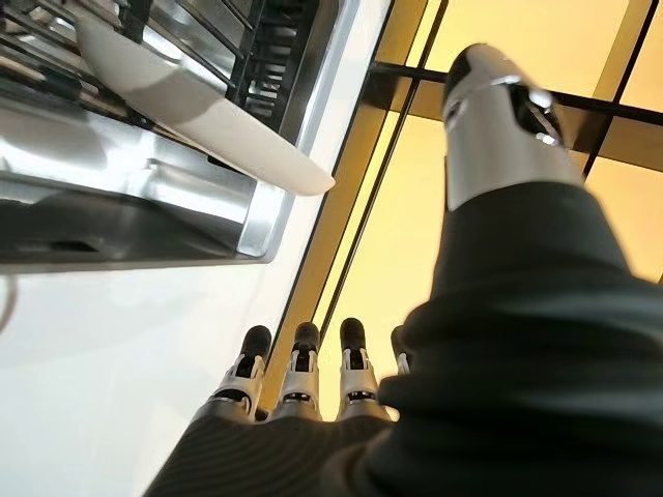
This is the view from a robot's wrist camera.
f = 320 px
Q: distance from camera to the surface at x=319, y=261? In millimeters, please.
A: ~450 mm.
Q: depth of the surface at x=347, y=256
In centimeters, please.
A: ~43.9 cm.
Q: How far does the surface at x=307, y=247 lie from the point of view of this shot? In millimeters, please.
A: ~455 mm.
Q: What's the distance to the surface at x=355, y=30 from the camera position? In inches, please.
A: ~14.4 in.
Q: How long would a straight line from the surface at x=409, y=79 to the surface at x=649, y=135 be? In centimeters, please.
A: ~25.3 cm.
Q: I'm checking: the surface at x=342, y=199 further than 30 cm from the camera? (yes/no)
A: Yes.
